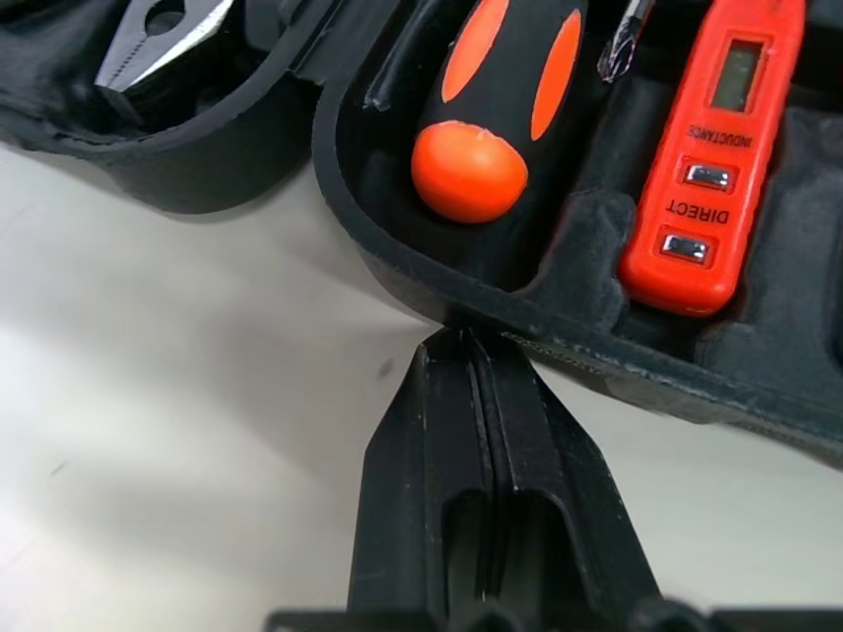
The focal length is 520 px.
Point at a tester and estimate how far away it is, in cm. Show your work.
Position in the image: (686, 253)
Edge pixels: (664, 136), (767, 164)
Apparent size = √((767 − 664)² + (164 − 136)²) = 107 px
Actual size ≈ 1.7 cm
Distance = focal length × actual size ÷ apparent size = 520 × 1.7 ÷ 107 = 8.3 cm
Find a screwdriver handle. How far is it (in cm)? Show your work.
Position in the image: (490, 117)
Edge pixels: (436, 84), (556, 121)
Apparent size = √((556 − 436)² + (121 − 84)²) = 126 px
Actual size ≈ 2.4 cm
Distance = focal length × actual size ÷ apparent size = 520 × 2.4 ÷ 126 = 9.9 cm
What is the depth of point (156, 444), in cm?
9.7
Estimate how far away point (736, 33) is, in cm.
9.4
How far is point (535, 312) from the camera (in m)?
0.071
